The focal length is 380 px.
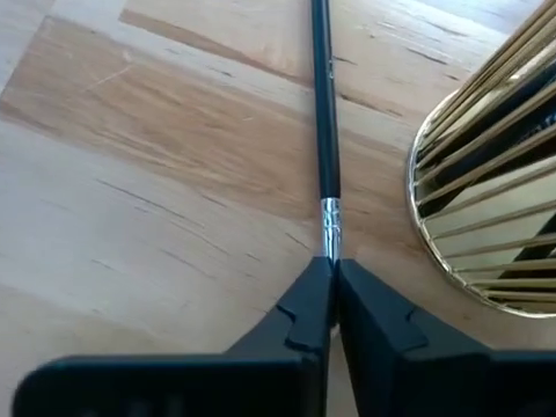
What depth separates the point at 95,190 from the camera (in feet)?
0.37

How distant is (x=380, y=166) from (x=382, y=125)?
0.01m

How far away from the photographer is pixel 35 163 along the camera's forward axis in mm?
114

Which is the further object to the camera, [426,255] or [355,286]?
[426,255]

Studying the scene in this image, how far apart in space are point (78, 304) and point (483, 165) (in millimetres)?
114

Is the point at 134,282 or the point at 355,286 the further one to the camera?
the point at 134,282

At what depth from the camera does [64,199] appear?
112 mm

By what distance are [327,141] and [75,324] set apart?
8.8cm

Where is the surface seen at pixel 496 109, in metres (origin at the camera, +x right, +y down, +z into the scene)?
(0.051, -0.023, 0.084)

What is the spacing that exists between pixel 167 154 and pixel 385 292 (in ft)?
0.24

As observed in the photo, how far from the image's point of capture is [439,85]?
0.394 feet

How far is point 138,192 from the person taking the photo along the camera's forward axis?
113 millimetres

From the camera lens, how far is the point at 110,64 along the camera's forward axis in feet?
0.39

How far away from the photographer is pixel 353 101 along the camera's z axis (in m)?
0.12

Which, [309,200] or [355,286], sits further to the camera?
[309,200]

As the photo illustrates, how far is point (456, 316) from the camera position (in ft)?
0.35

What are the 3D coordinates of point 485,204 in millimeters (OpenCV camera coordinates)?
(64, -1, 110)
